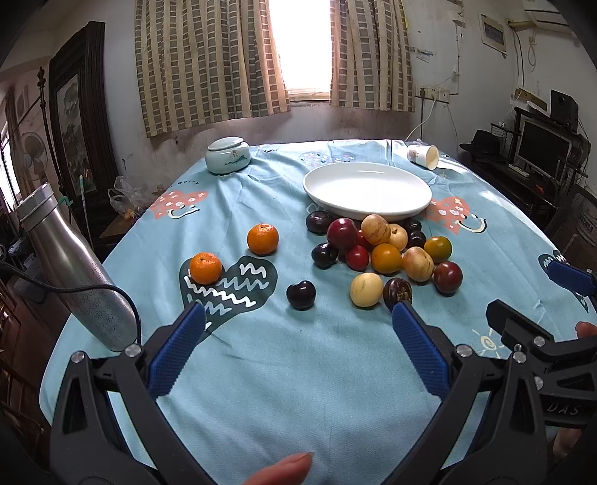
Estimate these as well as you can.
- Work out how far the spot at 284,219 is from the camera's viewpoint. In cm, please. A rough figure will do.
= 40
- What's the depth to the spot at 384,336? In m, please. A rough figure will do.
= 0.21
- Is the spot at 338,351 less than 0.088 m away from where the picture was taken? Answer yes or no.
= no
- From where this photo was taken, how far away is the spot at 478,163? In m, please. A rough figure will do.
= 1.01
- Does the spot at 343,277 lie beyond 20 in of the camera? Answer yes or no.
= no
